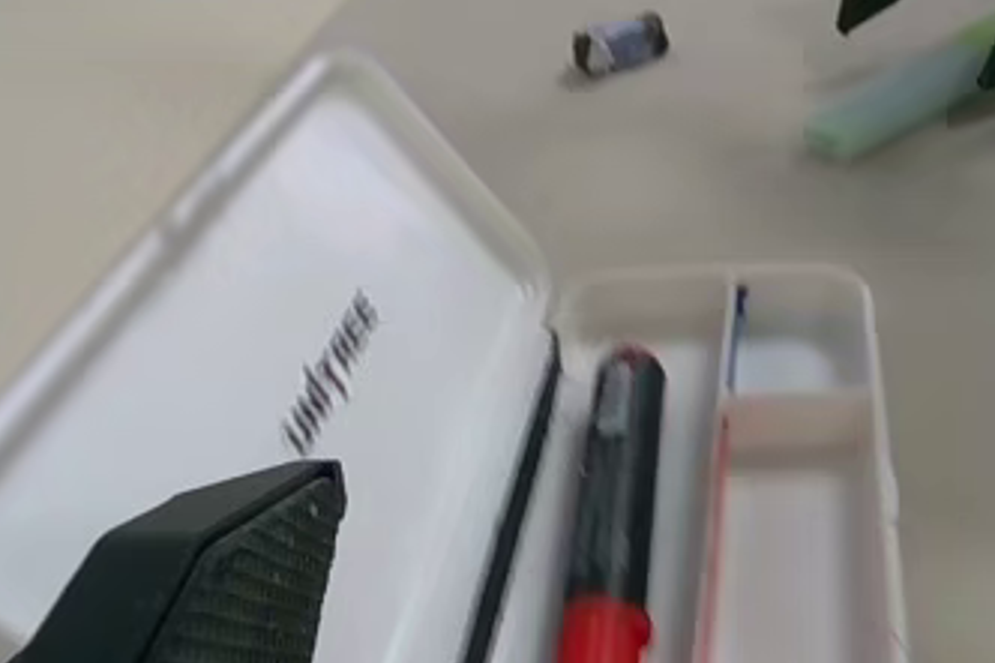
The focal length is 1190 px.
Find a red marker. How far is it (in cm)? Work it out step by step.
Location: (603, 637)
Opposite edges: (569, 556), (650, 566)
Apparent span = √((650 − 569)² + (566 − 556)²) = 82 px
Physical span ≈ 1.6 cm
Depth = focal length × physical span / apparent span = 1190 × 1.6 / 82 = 23.2 cm
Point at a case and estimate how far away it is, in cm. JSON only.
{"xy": [337, 295], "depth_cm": 23.3}
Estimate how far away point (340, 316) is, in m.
0.232
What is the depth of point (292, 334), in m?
0.217
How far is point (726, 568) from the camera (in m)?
0.242
